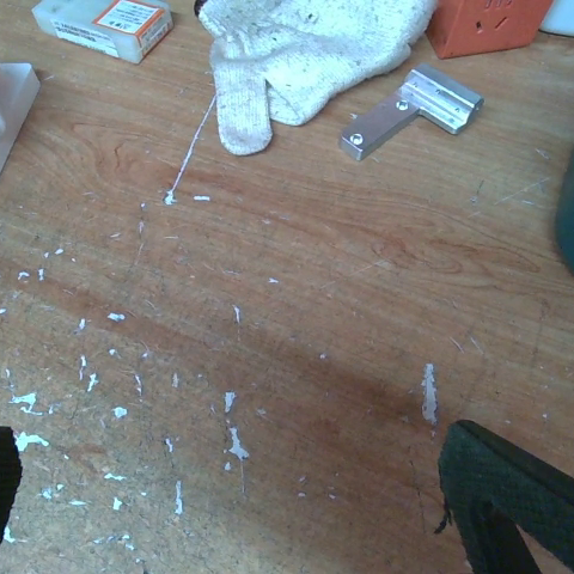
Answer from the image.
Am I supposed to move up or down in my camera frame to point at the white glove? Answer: up
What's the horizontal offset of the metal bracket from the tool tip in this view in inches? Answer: 4.6 in right
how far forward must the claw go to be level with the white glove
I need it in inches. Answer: approximately 10.2 in
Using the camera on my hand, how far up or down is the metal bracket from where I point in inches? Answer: 2.0 in up
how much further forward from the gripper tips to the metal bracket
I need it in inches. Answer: approximately 9.0 in
